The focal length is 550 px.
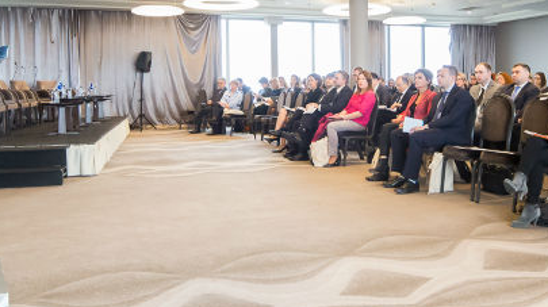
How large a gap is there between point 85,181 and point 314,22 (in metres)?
11.3

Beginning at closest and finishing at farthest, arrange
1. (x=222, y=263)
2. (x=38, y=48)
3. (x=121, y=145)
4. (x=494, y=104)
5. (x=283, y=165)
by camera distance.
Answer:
1. (x=222, y=263)
2. (x=494, y=104)
3. (x=283, y=165)
4. (x=121, y=145)
5. (x=38, y=48)

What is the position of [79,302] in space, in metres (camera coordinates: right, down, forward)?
(-0.92, 0.70, 2.84)

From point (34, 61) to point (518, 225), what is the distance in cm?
1343

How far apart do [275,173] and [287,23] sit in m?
10.4

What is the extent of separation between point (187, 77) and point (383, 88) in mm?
7947

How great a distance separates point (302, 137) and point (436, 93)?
258cm

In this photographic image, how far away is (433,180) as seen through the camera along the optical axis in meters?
5.29

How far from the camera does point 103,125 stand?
34.2ft

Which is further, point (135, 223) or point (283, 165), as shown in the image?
point (283, 165)

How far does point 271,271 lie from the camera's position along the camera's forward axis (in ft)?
10.4

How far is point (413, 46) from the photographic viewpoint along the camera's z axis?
57.2ft

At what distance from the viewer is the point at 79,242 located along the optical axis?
12.9ft

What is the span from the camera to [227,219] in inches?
175

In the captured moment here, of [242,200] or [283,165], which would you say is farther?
[283,165]

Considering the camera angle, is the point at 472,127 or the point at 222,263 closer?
the point at 222,263

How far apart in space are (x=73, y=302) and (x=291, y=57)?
46.2 feet

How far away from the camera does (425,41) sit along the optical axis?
17.5m

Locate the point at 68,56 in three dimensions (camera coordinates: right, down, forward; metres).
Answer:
(-5.23, -2.55, 14.68)

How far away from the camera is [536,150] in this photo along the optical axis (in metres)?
3.89

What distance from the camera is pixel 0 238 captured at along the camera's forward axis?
161 inches

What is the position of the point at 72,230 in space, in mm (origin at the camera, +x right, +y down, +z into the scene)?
(-1446, 543, 4274)

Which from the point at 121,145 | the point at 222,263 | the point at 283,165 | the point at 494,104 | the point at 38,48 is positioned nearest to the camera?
the point at 222,263
